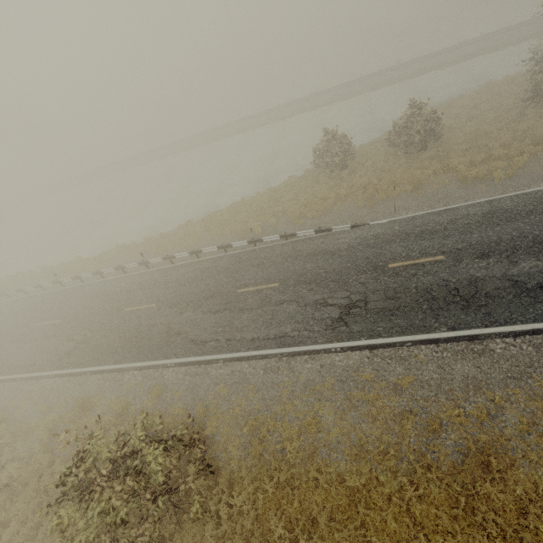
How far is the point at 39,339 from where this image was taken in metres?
16.8

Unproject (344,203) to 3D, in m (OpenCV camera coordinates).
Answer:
(4.72, -4.39, 17.47)

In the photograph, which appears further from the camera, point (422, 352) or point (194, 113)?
point (194, 113)

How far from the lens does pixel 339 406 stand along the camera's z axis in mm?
8953

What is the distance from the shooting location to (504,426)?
733 cm

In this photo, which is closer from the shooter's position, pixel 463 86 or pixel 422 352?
pixel 422 352

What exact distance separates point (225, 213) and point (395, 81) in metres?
28.7

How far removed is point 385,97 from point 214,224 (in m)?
25.5

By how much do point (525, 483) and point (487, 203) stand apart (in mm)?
11576

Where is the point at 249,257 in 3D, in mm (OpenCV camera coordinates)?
(-1284, -831, 16109)

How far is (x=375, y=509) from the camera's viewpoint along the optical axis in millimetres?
7105

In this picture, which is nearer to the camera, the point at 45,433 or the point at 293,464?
the point at 293,464

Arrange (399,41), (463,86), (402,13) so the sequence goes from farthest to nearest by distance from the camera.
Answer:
(402,13), (399,41), (463,86)

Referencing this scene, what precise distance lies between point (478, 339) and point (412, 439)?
4014 millimetres

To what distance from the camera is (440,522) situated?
6594 millimetres

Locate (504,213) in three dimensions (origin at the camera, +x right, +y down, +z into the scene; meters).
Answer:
(10.58, -2.64, 12.33)

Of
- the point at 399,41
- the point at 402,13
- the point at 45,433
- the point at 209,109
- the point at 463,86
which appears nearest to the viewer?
the point at 45,433

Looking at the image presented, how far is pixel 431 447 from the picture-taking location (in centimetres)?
741

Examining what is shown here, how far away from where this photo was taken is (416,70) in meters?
32.7

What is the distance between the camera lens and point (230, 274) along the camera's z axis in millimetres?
15445
